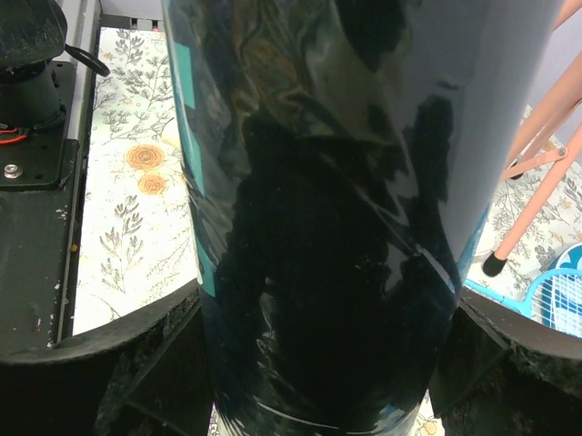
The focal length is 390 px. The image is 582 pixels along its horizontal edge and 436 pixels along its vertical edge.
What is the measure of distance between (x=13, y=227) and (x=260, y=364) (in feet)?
1.20

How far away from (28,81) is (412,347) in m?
0.43

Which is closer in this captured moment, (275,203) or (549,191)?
(275,203)

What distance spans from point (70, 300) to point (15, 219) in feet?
0.32

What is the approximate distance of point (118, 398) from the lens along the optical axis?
0.238ft

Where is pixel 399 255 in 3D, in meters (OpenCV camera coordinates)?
(0.018, 0.006, 0.064)

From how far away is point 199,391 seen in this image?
11.4 centimetres

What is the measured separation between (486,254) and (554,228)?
0.448 feet

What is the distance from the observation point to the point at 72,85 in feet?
1.57

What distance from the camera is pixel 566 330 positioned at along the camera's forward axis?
1.246 ft

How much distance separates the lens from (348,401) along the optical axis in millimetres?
86

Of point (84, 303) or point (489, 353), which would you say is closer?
point (489, 353)

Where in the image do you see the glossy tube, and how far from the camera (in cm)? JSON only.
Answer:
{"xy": [326, 209], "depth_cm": 5.9}

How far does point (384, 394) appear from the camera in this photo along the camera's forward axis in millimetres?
87

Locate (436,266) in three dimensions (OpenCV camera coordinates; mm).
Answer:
(26, 9, 68)

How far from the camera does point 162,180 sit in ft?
1.40

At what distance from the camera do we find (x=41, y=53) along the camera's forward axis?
362mm

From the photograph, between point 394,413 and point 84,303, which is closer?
point 394,413
